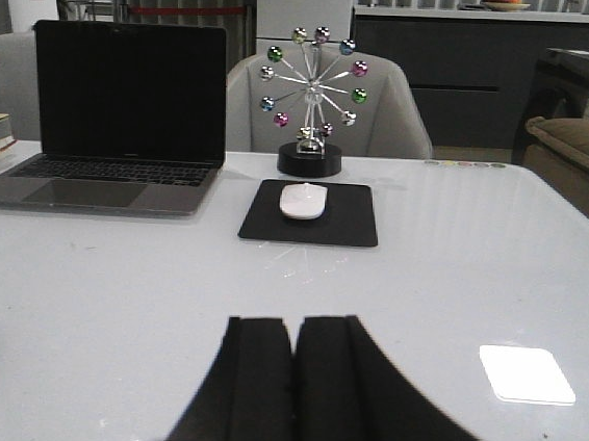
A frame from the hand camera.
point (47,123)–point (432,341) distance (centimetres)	68
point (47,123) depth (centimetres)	81
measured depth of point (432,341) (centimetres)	43
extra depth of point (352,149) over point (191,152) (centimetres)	21
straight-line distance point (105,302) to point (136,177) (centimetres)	31
